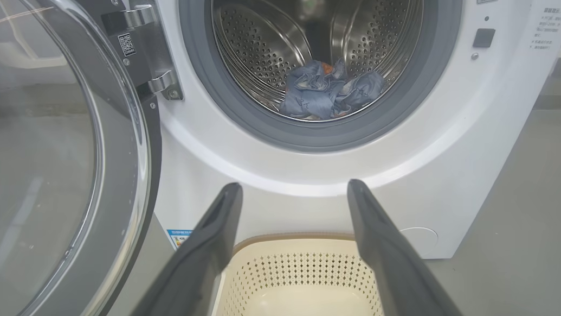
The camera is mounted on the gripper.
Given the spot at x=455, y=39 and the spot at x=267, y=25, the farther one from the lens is the spot at x=267, y=25.
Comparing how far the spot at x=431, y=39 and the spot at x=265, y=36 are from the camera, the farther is the spot at x=265, y=36.
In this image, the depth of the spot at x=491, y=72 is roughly 29.3 cm.
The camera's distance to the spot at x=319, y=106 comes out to 44.8 cm.
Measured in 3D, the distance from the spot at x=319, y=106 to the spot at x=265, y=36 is 23.9 cm.
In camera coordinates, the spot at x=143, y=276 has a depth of 57.2 cm.
